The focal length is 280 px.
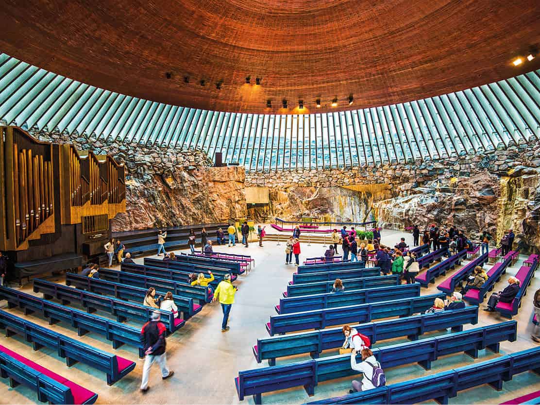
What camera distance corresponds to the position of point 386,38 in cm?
940

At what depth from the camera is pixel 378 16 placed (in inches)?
332

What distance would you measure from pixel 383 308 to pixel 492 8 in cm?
909

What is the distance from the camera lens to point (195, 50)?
9848mm

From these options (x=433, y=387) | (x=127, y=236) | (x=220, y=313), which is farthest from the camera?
(x=127, y=236)

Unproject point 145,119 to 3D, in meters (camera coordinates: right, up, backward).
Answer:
(-8.43, 5.60, -18.60)

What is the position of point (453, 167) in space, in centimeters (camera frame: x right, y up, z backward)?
(1393, 264, -2147)

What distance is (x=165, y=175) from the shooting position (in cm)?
1860

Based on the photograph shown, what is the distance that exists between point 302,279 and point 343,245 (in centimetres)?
423

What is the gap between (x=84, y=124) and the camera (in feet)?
53.3

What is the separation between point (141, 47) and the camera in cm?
953

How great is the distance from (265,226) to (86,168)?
1369 centimetres

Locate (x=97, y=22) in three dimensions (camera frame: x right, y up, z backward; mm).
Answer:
(-5118, 5337, -8093)

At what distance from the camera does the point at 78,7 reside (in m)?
7.47

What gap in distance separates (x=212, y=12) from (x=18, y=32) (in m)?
5.95

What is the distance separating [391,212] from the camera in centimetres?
2113

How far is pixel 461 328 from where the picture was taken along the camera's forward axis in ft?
16.3

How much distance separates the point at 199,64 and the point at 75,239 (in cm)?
800

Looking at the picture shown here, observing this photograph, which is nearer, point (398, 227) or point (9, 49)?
point (9, 49)

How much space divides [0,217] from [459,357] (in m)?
11.0

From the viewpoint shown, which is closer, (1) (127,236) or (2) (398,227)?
(1) (127,236)

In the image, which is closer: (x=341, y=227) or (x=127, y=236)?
(x=127, y=236)

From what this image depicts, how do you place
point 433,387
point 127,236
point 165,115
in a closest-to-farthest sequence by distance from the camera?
1. point 433,387
2. point 127,236
3. point 165,115
